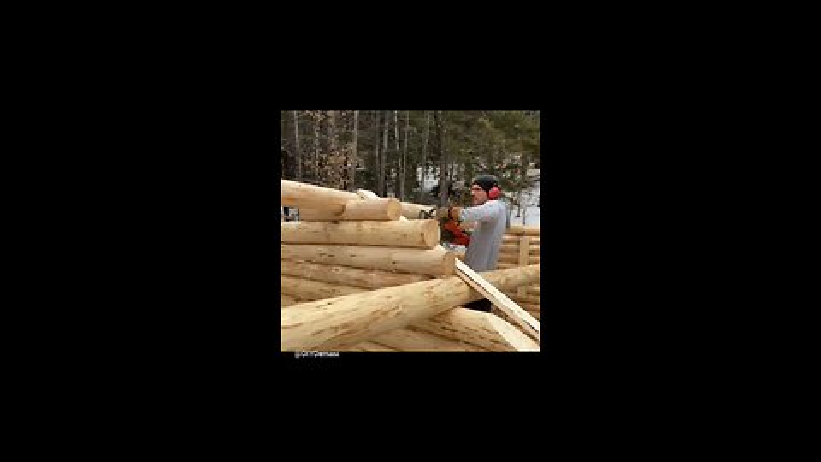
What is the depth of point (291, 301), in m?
5.691
